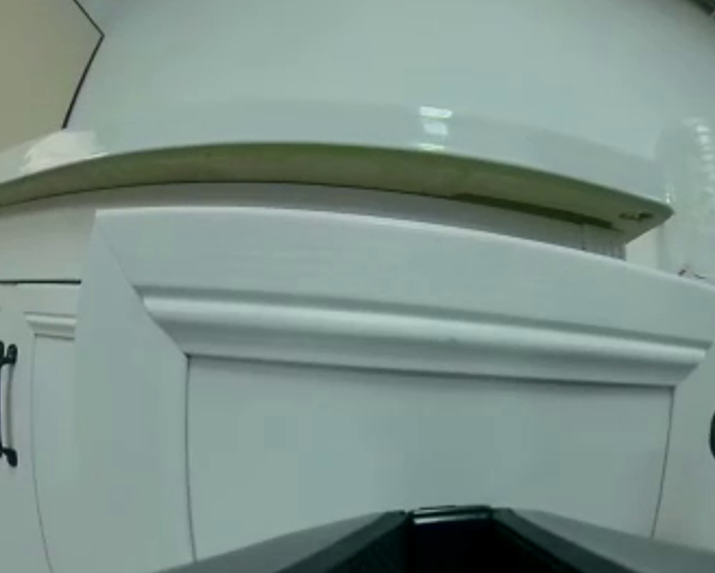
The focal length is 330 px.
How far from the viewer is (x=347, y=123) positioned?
24.6 cm

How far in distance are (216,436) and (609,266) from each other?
0.146m

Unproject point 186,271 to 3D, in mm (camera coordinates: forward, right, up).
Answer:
(100, -52, 6)

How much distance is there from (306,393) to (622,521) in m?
0.150

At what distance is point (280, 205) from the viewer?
29.2cm

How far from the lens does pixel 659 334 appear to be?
0.087 metres

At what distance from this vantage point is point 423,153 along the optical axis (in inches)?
9.29

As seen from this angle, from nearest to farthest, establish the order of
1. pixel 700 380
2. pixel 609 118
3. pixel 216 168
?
pixel 700 380, pixel 216 168, pixel 609 118

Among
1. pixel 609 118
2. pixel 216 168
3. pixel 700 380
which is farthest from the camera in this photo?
pixel 609 118

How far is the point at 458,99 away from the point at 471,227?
0.771m

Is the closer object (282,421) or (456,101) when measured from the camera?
(282,421)

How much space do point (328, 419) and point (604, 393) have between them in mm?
101

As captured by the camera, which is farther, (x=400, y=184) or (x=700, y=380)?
(x=400, y=184)

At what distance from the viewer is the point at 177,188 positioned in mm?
306

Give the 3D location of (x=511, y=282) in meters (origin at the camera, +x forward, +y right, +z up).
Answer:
(0.091, 0.045, 0.002)

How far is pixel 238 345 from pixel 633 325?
132mm

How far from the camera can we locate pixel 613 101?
824 millimetres

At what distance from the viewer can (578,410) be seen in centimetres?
9.3

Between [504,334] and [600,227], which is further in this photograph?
[600,227]

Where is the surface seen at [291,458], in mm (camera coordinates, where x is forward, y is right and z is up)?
(102, -24, -56)

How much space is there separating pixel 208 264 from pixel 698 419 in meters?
0.199

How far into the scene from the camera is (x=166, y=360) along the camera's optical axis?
0.107 metres

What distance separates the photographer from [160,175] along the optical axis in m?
0.297
